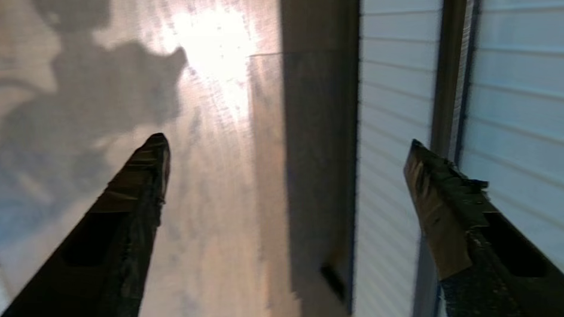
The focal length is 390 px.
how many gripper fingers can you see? Two
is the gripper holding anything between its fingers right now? No
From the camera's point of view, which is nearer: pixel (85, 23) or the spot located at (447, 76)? the spot located at (447, 76)
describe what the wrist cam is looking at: A shiny, greyish-brown surface with a bright glare spot near the top and a soft shadow on the left. On the right there are white slatted panels with a dark strip between them. Dark, worn-looking gripper fingers come in from the left and right edges, and a small dark object sits near the bottom by the panels.
